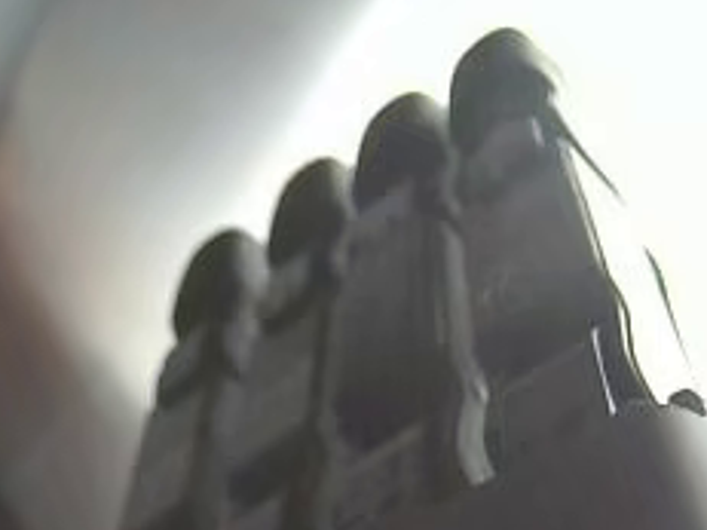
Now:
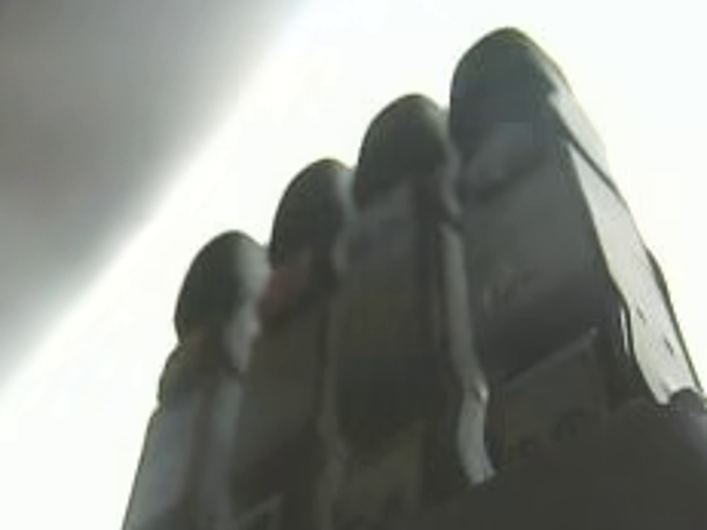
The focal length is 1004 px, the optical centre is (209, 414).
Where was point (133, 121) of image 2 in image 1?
out of view
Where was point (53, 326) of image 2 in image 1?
[332, 44]
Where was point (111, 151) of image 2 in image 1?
out of view
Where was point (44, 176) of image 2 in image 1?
out of view
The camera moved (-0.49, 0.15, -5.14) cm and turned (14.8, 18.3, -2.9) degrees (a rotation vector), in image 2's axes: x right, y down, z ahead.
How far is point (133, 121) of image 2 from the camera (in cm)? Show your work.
In image 1: out of view, so can't triangulate
Depth ≈ 39.3 cm
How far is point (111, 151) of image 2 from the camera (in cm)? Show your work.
In image 1: out of view, so can't triangulate
Depth ≈ 40.0 cm
